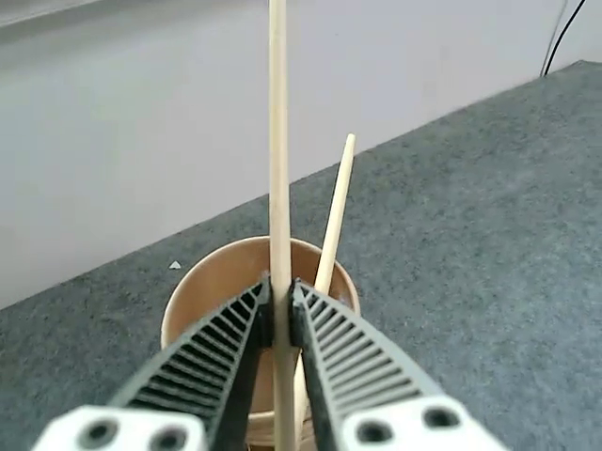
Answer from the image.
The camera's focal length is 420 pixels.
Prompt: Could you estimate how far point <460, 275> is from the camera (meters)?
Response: 0.381 m

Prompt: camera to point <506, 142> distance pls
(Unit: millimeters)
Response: 515 mm

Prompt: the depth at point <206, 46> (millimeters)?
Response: 372 mm

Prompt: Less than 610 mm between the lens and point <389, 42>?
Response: yep

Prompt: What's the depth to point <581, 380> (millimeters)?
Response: 302 mm

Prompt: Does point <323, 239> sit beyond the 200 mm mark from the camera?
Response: yep

